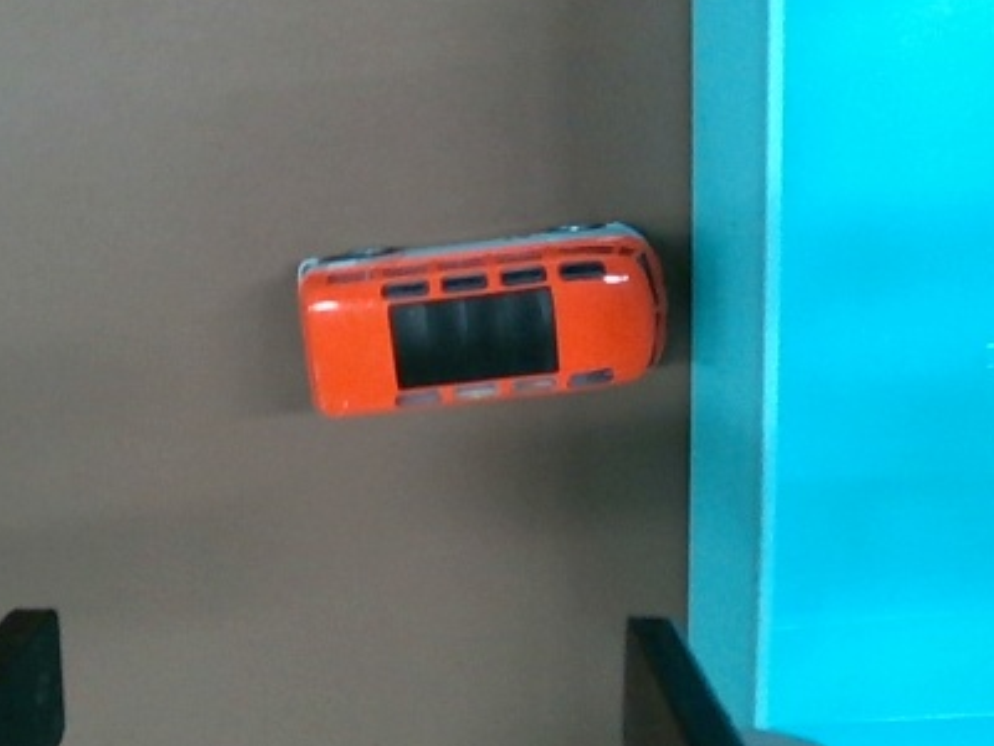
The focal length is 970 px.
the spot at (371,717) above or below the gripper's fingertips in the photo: below
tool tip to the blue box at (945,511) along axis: 19.5 centimetres
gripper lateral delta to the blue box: 21.6 centimetres to the right
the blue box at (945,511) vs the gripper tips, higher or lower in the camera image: higher
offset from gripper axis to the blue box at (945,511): 21.6 centimetres to the right; 4.8 centimetres down
